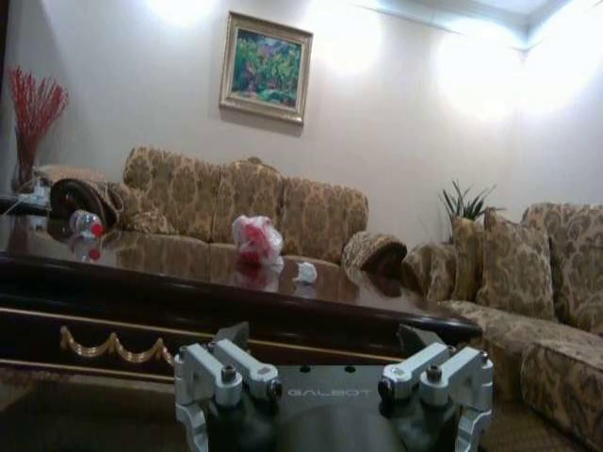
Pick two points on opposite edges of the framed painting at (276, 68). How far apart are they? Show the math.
Physical size ≈ 78.8 cm
Opposite edges: (224, 62), (308, 73)
Apparent size = √((308 - 224)² + (73 - 62)²) = 85 px
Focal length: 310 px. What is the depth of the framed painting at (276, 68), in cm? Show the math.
Depth = focal length · physical size / apparent size = 310 · 78.8 / 85 = 287.4 cm
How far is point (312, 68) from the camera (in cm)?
295.2
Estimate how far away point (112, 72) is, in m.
2.742
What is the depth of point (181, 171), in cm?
253.8
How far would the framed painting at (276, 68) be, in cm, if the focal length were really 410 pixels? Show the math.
Depth = focal length · physical size / apparent size = 410 · 78.8 / 85 = 380.1 cm
